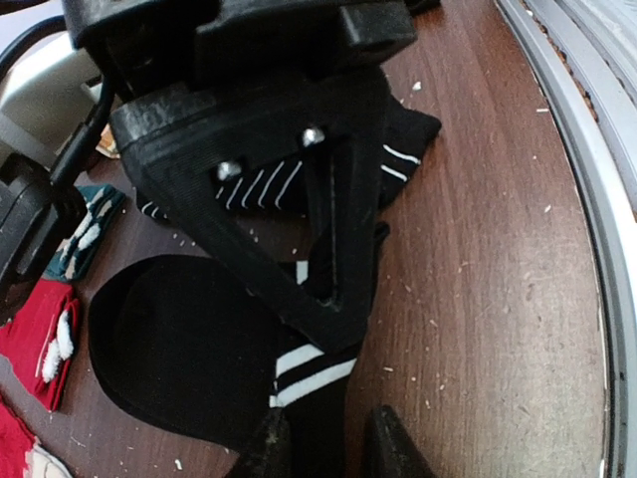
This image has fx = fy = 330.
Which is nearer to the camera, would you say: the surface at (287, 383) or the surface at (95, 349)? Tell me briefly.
Looks like the surface at (287, 383).

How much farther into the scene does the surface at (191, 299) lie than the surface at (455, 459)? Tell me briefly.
6.1 cm more distance.

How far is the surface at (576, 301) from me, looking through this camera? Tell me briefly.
Maybe 9.0 cm.

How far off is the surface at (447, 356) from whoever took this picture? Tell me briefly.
That's 10.0 cm.

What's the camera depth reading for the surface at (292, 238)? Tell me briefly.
Depth: 14.5 cm.

